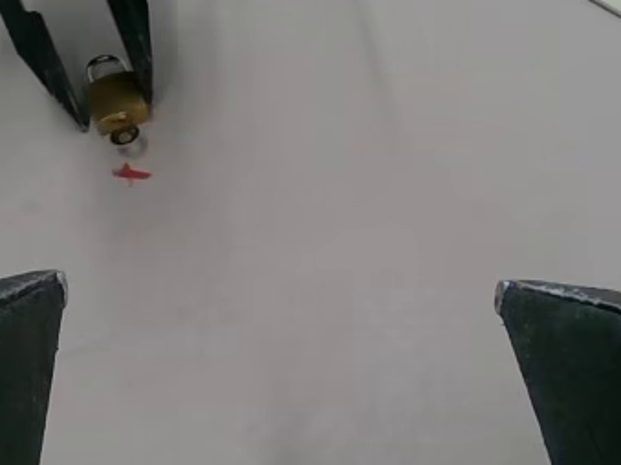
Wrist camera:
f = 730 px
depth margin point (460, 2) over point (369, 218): 62 millimetres
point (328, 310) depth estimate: 247 millimetres
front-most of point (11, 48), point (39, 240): point (39, 240)
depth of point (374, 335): 242 millimetres
